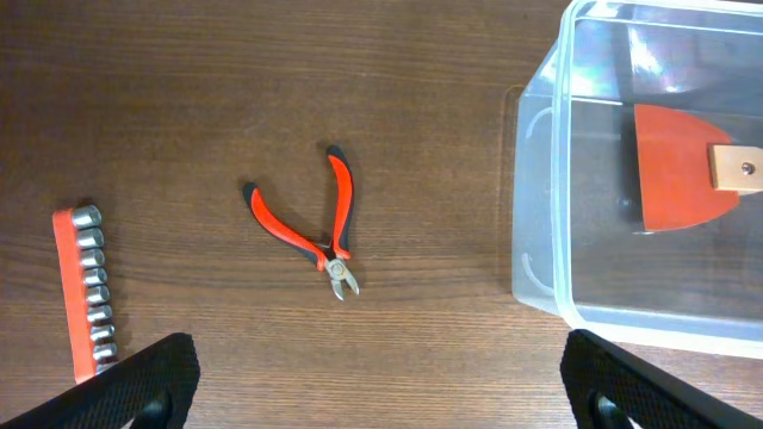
Q1. Determine the left-right offset of the orange scraper @ (698, 171) from the fingertips. Answer in centimeters.
A1. 24.4 cm to the right.

Q2. how far do the fingers have to go forward to get to the container @ (661, 290)
Answer in centimeters.
A2. ~16.0 cm.

Q3. Is the container @ (661, 290) to your left, gripper-wise?
A3. Nope.

Q4. So if I just push forward from here, do I pass within 5 cm of the orange pliers @ (329, 255)?
A4. Nope.

Q5. Would the hand remain short of the orange pliers @ (329, 255) following a 10 cm forward move along its axis?
A5. Yep.

Q6. Would a 10 cm advance of the TCP along its approach vector fall short of the orange scraper @ (698, 171)?
A6. Yep.

